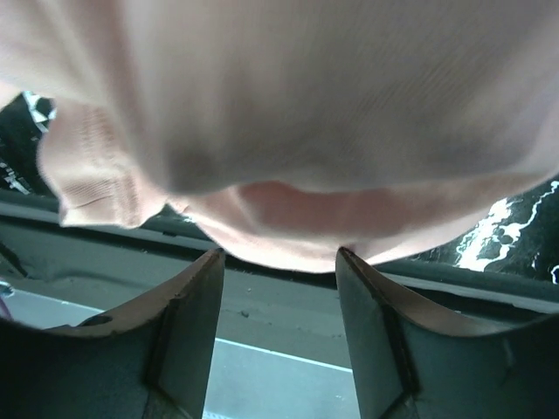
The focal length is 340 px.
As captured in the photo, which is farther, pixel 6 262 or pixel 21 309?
pixel 21 309

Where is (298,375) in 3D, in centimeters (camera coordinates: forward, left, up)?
(35.1, -1.6, -16.8)

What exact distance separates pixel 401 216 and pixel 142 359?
96 millimetres

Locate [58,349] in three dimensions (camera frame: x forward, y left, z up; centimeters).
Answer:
(4.5, 3.0, -1.8)

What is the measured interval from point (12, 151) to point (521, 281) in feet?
1.019

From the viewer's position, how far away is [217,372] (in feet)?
1.344

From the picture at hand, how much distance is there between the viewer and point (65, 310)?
38.8 centimetres

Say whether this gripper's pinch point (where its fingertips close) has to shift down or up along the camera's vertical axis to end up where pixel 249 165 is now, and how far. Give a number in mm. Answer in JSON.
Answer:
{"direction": "up", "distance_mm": 34}

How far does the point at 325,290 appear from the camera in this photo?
0.759 feet

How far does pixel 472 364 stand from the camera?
0.049 metres

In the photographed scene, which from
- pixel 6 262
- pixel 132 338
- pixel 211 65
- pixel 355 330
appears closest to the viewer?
pixel 132 338

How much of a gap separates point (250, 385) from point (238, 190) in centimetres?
36.1

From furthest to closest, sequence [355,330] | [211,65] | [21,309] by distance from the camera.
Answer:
[21,309], [355,330], [211,65]

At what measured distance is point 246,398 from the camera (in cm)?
45.3

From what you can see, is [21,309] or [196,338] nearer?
[196,338]

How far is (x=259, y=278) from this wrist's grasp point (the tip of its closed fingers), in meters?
0.098

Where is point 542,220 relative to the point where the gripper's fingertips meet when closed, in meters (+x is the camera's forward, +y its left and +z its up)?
(0.002, -0.118, 0.016)

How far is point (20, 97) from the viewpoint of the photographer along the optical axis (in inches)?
6.98

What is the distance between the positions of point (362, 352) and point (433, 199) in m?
0.057

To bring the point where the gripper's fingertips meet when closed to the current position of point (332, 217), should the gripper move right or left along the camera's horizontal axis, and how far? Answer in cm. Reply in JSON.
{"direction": "right", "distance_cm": 2.0}

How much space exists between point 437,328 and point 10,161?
0.863 feet

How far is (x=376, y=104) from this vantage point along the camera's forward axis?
3.44 inches

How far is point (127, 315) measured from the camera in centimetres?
8.1

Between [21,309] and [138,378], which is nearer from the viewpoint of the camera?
[138,378]

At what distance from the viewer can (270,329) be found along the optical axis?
0.290m

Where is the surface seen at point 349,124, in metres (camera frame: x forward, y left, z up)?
(0.093, -0.018, 0.024)

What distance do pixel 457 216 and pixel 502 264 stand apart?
0.261 ft
